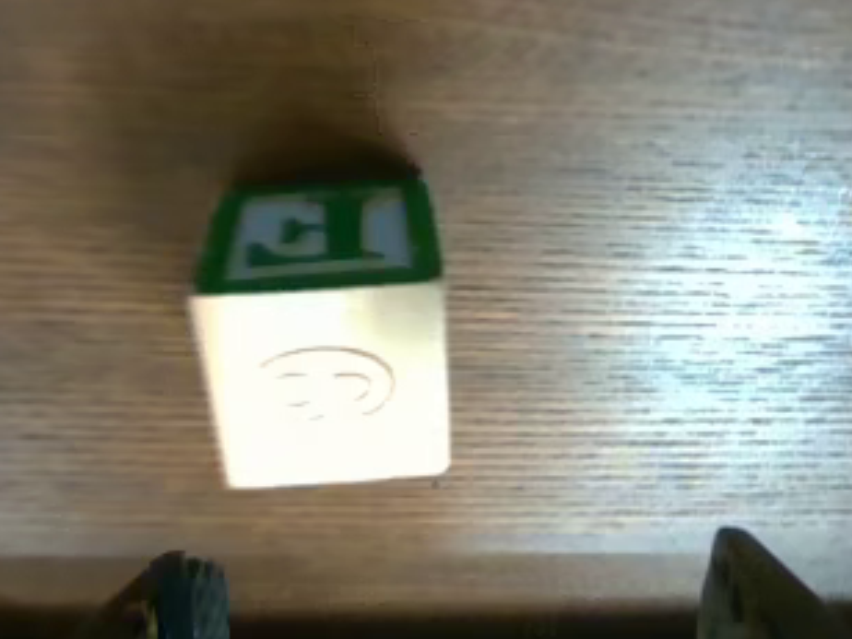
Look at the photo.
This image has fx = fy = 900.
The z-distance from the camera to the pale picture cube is 10.6 centimetres.
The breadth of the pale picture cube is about 2.9 centimetres.
